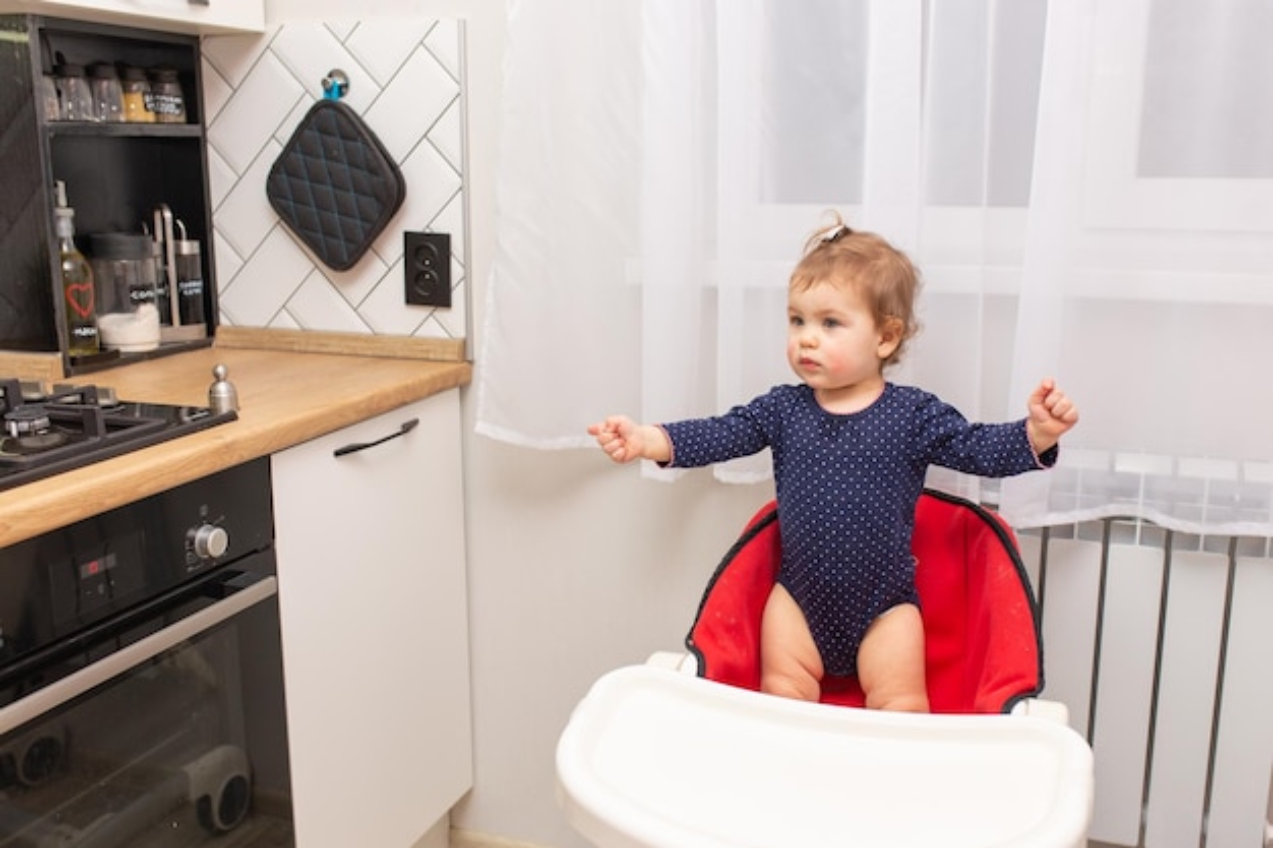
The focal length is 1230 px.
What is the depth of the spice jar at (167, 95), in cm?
199.8
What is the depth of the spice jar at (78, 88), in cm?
185.1
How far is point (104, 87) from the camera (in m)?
1.89
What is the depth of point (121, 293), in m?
1.94
